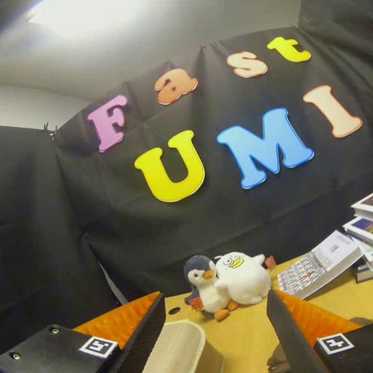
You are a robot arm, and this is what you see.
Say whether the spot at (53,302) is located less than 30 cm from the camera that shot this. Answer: no
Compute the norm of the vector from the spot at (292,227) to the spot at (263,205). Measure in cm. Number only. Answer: 16.7
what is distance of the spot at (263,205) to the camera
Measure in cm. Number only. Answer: 83.3
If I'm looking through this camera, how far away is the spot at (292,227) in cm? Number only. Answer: 79.0
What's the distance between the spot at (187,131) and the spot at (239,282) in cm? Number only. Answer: 74.5
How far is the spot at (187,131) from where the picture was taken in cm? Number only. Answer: 94.0
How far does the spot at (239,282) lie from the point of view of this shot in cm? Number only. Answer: 51.9
